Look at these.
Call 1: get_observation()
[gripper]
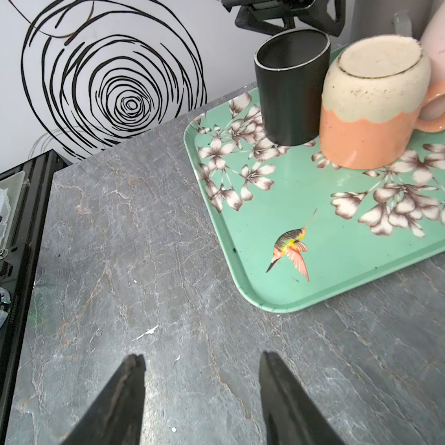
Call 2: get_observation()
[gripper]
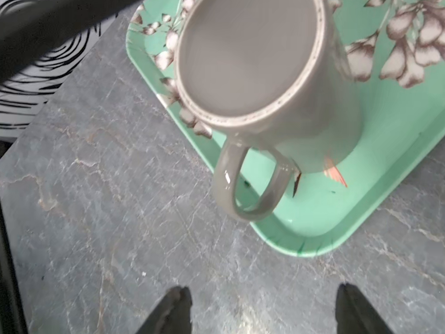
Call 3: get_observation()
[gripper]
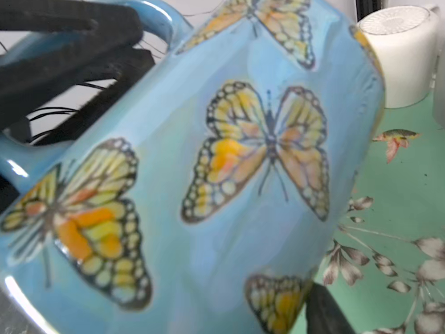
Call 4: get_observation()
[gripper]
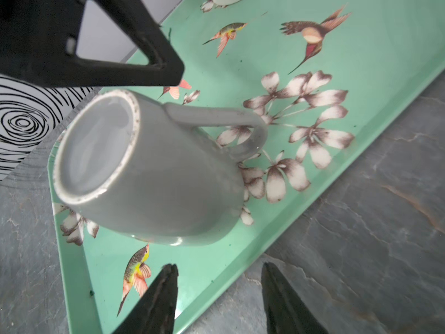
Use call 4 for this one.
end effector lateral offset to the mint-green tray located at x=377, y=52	right: 0.130 meters
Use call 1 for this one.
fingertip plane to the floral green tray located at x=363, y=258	0.136 meters
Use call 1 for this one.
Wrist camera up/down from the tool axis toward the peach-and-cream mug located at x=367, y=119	up
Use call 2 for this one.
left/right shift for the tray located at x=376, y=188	right: 0.076 meters
